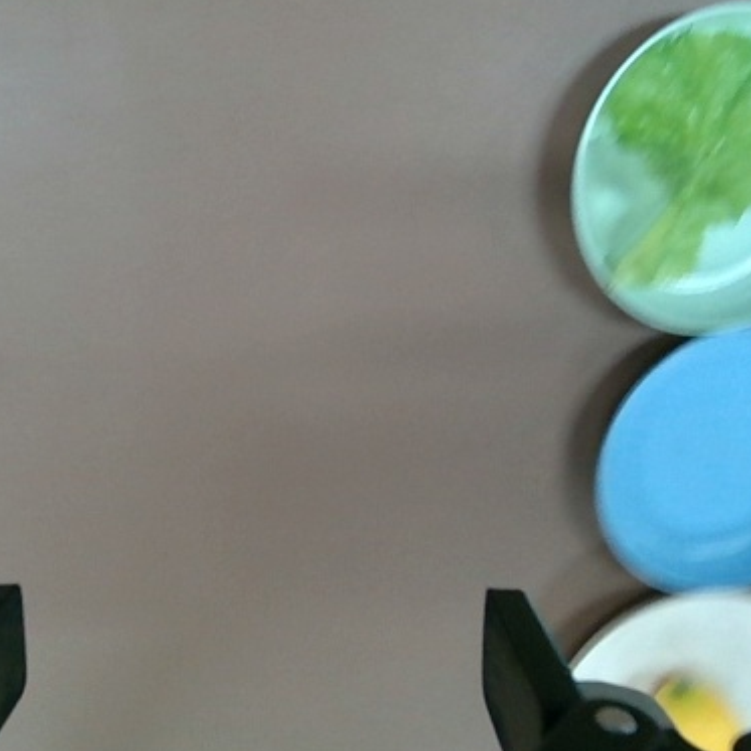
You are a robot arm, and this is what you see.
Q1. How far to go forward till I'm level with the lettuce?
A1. 32.2 cm

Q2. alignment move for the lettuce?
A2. 24.5 cm to the right and 17.4 cm up

